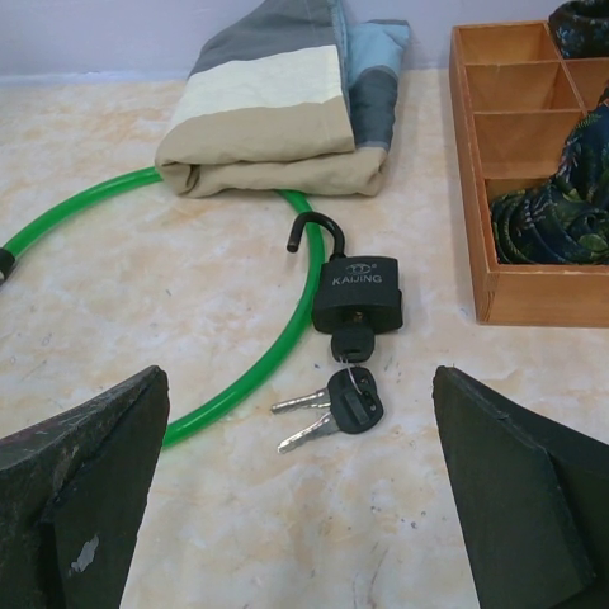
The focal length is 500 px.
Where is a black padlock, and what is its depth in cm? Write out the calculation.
Pixel: (358, 298)
Edges: (316, 293), (397, 265)
Size in pixels = √((397 − 316)² + (293 − 265)²) = 86 px
Actual size ≈ 5.7 cm
Depth = focal length × actual size ÷ size in pixels = 500 × 5.7 ÷ 86 = 33.1 cm
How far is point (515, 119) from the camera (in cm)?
38.7
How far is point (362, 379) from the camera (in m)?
0.29
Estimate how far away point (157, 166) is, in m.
0.41
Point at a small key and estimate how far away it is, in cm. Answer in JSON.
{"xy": [352, 400], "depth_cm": 28.0}
